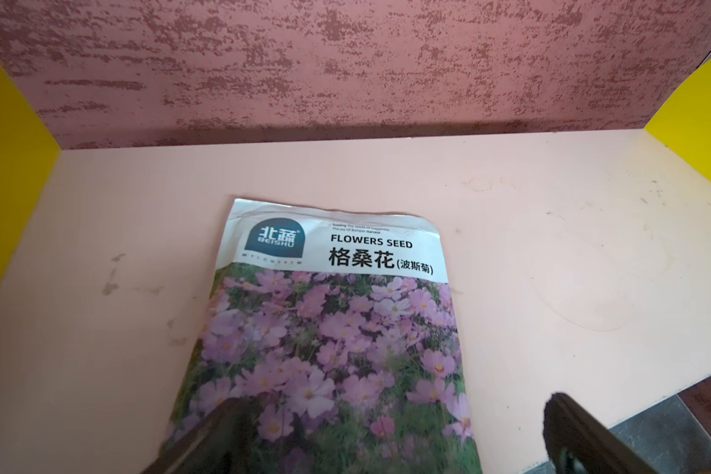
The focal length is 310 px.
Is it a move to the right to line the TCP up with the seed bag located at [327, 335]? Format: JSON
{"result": false}
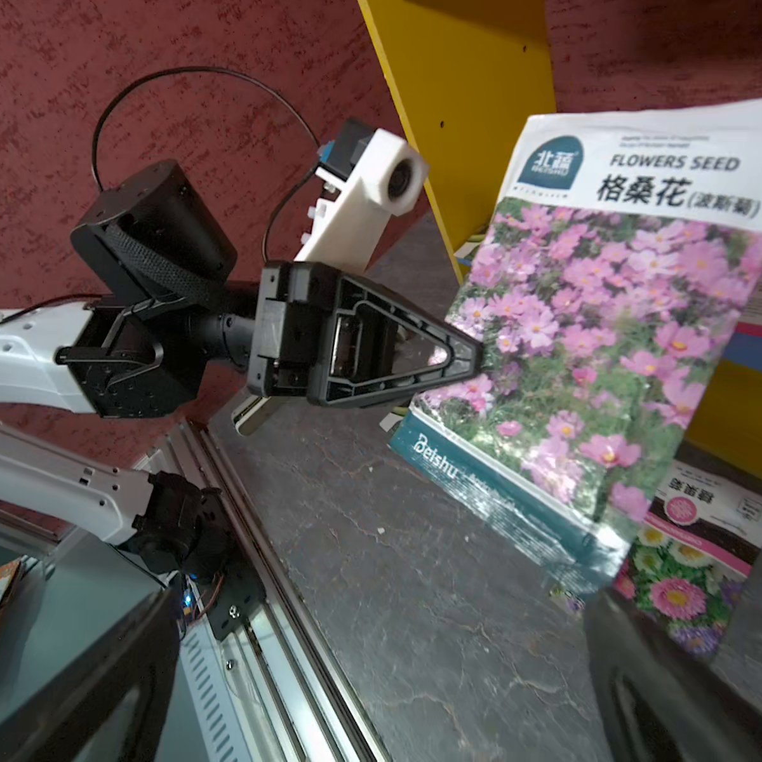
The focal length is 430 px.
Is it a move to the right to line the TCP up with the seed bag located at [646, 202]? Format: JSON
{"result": true}
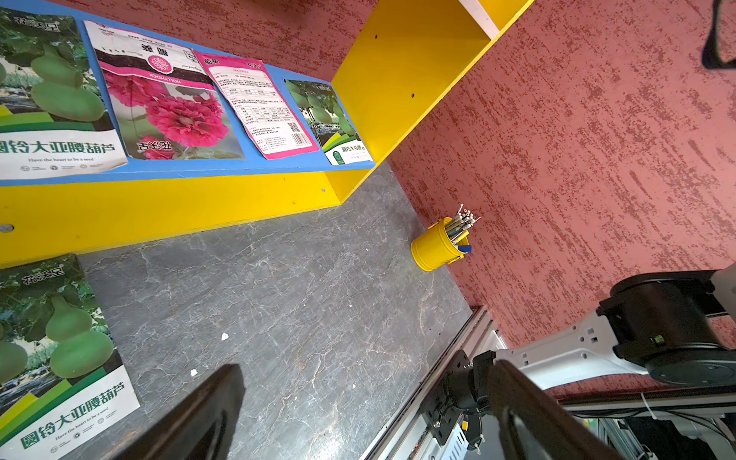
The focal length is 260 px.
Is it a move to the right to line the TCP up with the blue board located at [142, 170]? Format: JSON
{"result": false}
